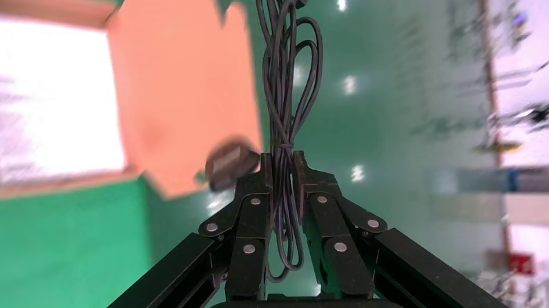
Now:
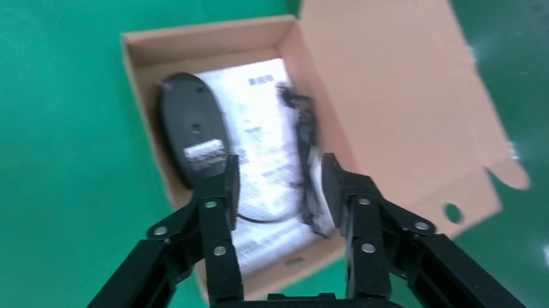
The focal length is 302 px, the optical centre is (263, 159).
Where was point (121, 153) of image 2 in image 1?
out of view
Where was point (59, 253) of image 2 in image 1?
out of view
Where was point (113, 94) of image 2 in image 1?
out of view
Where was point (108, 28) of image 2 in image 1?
out of view
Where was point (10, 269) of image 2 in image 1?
out of view
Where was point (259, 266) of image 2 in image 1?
[51, 176]
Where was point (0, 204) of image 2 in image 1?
out of view
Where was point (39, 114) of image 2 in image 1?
out of view
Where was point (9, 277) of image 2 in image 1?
out of view
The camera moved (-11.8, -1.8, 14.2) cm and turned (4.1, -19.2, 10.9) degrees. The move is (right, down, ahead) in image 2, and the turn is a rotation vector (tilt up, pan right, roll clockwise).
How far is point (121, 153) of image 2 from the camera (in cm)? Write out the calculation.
In image 1: out of view, so can't triangulate
Depth ≈ 27.8 cm
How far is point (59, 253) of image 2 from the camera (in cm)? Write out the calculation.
In image 1: out of view, so can't triangulate
Depth ≈ 24.2 cm
